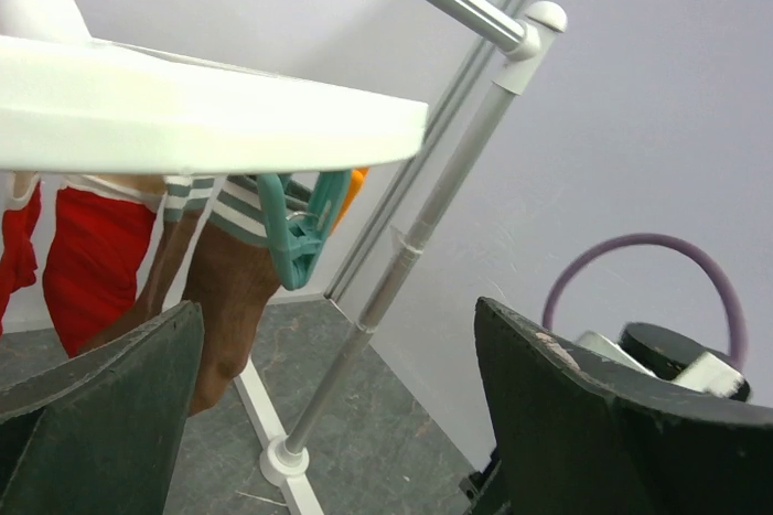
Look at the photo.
<question>How should I move, left or right, to get my gripper in line with the red sock @ [104, 211]? Tell me briefly.</question>
<answer>The red sock @ [104, 211]? left.</answer>
<question>Which way, and how far, should the hand shift sideways to be centered on the teal clip? Answer in centimeters. Answer in a sentence.</question>
<answer>It's 1.5 centimetres left.</answer>
<question>After going 9 centimetres forward, am I still short of the red sock @ [104, 211]? Return a boolean.</question>
<answer>True</answer>
